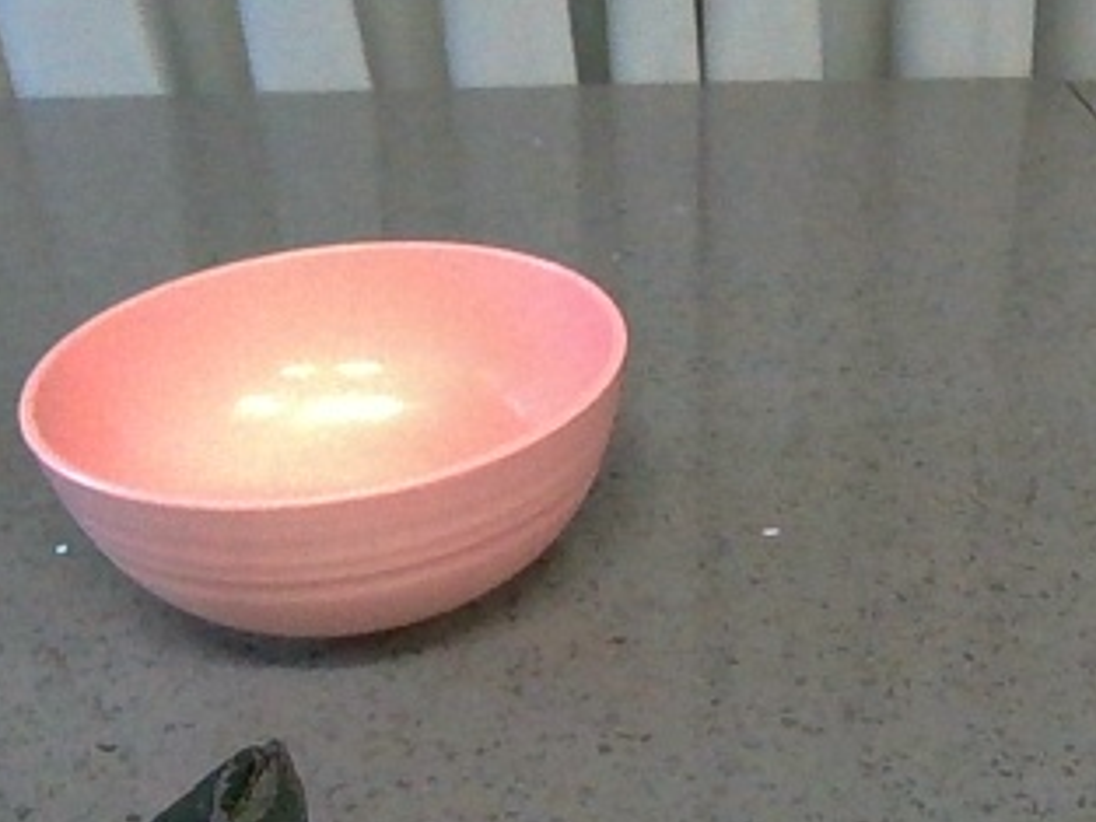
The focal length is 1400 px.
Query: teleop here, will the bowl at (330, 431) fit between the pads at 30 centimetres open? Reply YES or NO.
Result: YES.
